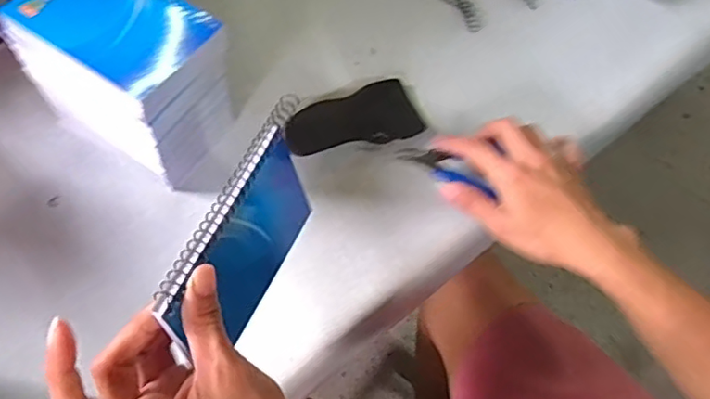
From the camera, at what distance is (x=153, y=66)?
0.356 meters

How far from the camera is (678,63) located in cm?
56.0

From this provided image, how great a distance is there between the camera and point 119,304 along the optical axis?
1.352ft

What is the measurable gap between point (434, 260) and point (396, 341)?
804 mm

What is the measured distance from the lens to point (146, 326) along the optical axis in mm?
270

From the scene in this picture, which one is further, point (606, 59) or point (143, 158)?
point (606, 59)

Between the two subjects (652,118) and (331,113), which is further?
(652,118)

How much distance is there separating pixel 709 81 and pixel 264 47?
139.4cm

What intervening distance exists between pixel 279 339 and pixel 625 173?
121.5 cm

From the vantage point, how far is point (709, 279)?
4.392 ft

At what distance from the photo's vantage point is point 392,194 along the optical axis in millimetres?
450

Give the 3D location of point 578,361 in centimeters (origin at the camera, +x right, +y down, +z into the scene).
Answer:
(22.7, 16.4, 56.9)

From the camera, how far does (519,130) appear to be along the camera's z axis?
1.396ft

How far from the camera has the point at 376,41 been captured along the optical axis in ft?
1.741

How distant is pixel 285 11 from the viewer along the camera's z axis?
0.540 metres

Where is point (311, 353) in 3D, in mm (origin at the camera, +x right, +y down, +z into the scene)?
(-31, 111, 405)

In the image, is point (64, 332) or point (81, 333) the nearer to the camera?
point (64, 332)

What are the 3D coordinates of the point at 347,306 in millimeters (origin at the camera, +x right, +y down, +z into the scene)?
(-6, 80, 420)

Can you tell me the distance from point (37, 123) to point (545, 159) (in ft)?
1.347

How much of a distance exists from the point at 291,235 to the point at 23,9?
23.4 centimetres

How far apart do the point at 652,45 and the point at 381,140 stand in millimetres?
302

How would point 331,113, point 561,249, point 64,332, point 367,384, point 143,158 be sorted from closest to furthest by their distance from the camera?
point 64,332 → point 561,249 → point 143,158 → point 331,113 → point 367,384

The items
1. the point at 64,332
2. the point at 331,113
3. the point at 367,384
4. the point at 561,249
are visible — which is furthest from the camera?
the point at 367,384
